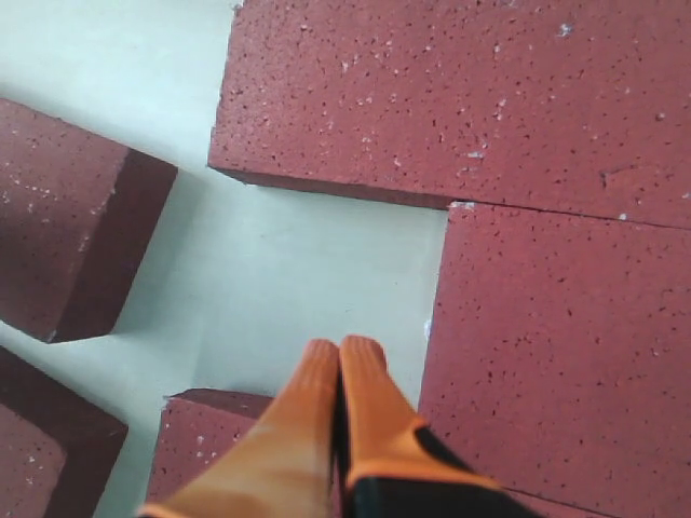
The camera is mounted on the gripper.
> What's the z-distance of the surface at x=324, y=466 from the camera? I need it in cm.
7.0 cm.
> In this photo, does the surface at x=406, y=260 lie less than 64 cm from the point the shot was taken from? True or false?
True.
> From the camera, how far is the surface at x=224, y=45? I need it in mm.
It's 338 mm away.
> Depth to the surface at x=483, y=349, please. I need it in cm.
23.4 cm from the camera.
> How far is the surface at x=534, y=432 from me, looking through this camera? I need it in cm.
22.5 cm from the camera.
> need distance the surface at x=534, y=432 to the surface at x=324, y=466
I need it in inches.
Roughly 7.2 in in a straight line.
